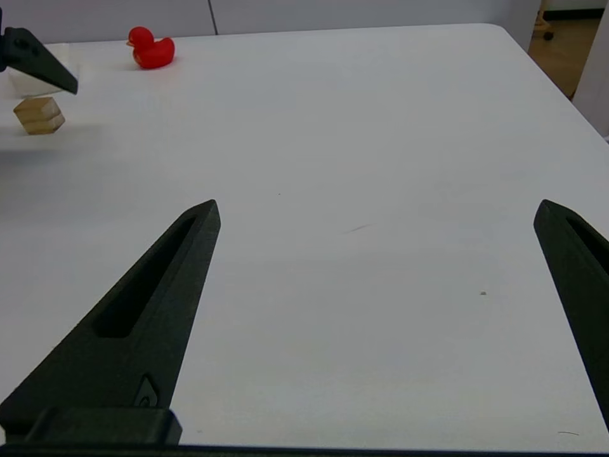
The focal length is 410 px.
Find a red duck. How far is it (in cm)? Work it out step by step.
Location: (150, 49)
Endpoints: (141, 68), (154, 38)
Size in pixels = sqrt((154 - 141)^2 + (68 - 38)^2) = 33 px
Physical size: about 4.6 cm
Depth = focal length * physical size / size in pixels = 410 * 4.6 / 33 = 57.2 cm
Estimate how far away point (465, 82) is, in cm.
52.5
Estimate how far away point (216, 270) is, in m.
0.308
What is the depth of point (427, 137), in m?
0.431
